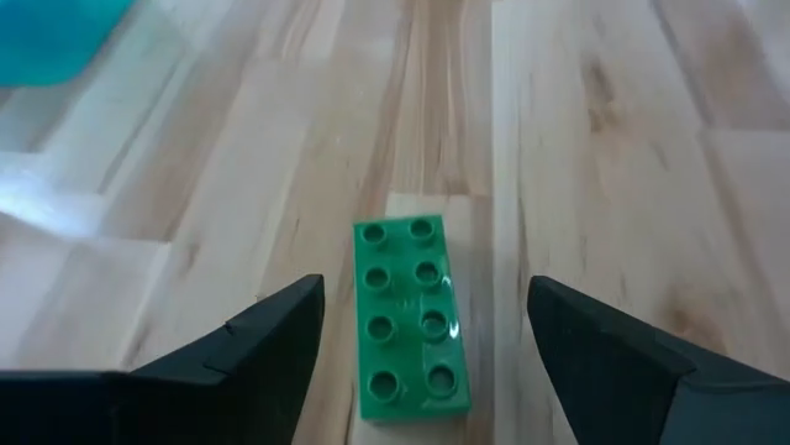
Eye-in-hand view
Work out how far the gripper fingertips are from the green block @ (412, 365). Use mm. About 22mm.
